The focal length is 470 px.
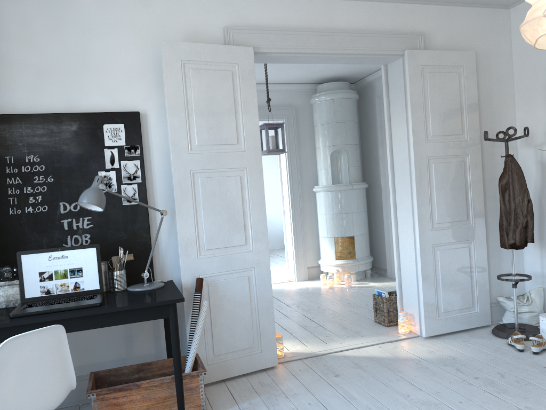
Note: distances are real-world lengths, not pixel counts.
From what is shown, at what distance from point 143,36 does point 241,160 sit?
42.6 inches

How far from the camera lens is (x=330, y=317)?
4.75 meters

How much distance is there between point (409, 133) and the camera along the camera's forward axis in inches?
153

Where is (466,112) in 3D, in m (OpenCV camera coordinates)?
(1.62, -0.84, 3.96)

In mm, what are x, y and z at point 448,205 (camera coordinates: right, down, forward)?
(1451, -70, 3915)

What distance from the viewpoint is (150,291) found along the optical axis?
2.86 metres

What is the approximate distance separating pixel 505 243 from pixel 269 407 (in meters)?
2.28

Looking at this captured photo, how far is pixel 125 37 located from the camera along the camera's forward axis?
10.5ft

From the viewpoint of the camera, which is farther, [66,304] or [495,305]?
[495,305]

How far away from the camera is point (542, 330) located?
364 cm

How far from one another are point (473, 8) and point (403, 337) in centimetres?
287

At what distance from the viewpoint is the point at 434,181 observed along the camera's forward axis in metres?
3.87

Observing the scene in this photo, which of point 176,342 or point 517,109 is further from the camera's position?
point 517,109

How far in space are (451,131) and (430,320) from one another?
1566mm

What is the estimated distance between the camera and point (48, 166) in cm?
302

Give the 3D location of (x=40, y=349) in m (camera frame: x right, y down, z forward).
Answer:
(-0.95, 0.55, 1.92)

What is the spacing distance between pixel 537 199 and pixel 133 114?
133 inches

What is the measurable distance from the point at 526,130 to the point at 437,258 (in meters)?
1.41

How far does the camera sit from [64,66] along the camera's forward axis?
3093 mm

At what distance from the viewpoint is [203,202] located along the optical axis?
10.6ft

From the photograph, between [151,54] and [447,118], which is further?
[447,118]

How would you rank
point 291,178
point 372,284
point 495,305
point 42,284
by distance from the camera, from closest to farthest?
point 42,284, point 495,305, point 372,284, point 291,178

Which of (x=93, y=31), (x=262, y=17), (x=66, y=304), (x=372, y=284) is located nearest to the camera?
(x=66, y=304)
